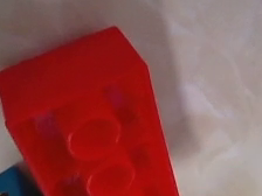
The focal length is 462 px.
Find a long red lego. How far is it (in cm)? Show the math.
Location: (92, 144)
Edges: (35, 179), (158, 117)
Apparent size = sqrt((158 - 35)^2 + (179 - 117)^2) = 138 px
Actual size ≈ 3.1 cm
Depth = focal length * actual size / apparent size = 462 * 3.1 / 138 = 10.4 cm
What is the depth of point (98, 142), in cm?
10.7
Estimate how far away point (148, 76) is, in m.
0.10
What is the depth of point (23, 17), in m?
0.11
